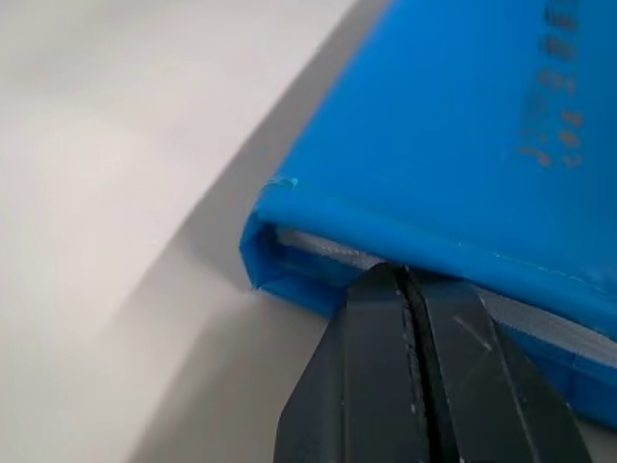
**For this image, is the spot at pixel (x=396, y=396) less than 3 cm away from the camera?**
No.

**How far apart, point to point, are the spot at pixel (x=173, y=255) and the spot at pixel (x=96, y=22)?**
About 7.8 cm, straight-line.

**At what distance from the camera does the spot at pixel (x=553, y=103) appear?**
Roughly 12.2 cm.

**Which sits closer to the camera, the spot at pixel (x=242, y=178) or the spot at pixel (x=428, y=330), in this frame?**
the spot at pixel (x=428, y=330)

**Which has the larger depth value, the spot at pixel (x=173, y=255) or the spot at pixel (x=96, y=22)?**
That would be the spot at pixel (x=96, y=22).

**depth of the spot at pixel (x=524, y=191)**
I'd say 10.0 cm.

